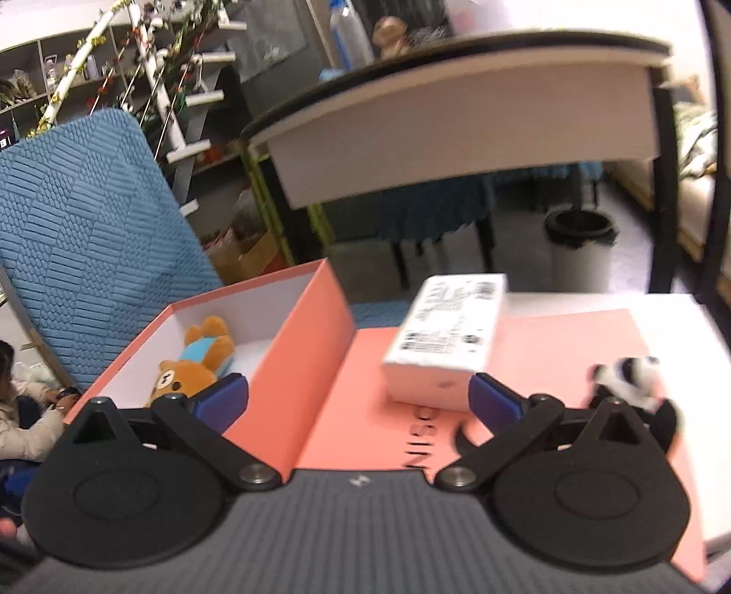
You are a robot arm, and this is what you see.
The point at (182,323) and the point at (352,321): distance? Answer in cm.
32.3

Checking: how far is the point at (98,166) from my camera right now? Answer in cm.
42.5

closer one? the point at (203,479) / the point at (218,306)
point at (203,479)

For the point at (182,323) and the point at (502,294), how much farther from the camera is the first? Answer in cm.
25.3

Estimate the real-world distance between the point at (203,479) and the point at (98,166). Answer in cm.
61.2

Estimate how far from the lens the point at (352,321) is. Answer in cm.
47.3

